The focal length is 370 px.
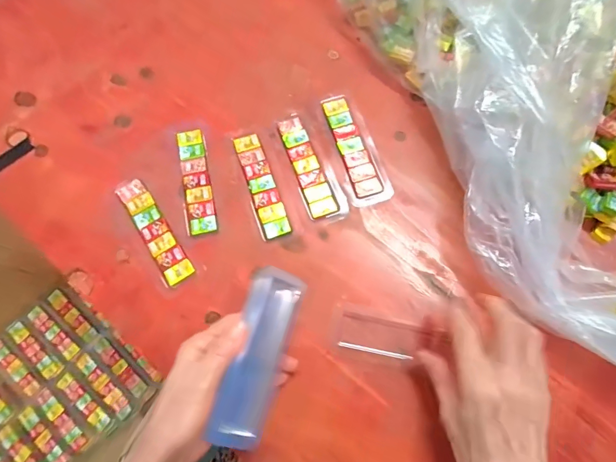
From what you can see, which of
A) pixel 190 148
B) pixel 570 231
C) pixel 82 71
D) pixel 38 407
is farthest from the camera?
pixel 38 407

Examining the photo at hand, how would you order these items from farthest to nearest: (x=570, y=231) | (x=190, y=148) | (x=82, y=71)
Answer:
(x=82, y=71), (x=190, y=148), (x=570, y=231)

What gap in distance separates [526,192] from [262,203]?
0.244 metres

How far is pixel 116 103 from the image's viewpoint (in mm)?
442

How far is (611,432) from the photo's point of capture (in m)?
0.310

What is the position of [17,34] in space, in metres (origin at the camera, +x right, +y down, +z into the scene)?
(-0.365, -0.247, 0.485)

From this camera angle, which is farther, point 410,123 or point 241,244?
point 410,123

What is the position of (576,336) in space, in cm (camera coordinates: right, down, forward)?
(22.3, 8.7, 29.6)

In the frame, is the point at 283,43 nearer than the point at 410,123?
No

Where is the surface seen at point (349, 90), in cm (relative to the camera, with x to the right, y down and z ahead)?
(4.8, -16.0, 42.3)

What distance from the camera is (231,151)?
0.403m

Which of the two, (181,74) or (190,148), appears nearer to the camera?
(190,148)

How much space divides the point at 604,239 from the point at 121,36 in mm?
593

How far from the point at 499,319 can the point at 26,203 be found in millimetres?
475

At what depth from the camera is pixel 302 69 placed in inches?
17.70

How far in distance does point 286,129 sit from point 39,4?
1.238ft

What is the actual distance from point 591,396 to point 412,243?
20.9 cm

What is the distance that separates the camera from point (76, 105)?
442 mm

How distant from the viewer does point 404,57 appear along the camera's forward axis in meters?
0.420

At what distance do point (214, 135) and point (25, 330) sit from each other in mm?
579

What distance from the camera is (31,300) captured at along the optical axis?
2.370 feet

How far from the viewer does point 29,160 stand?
42.3cm

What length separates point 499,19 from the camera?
1.035 ft
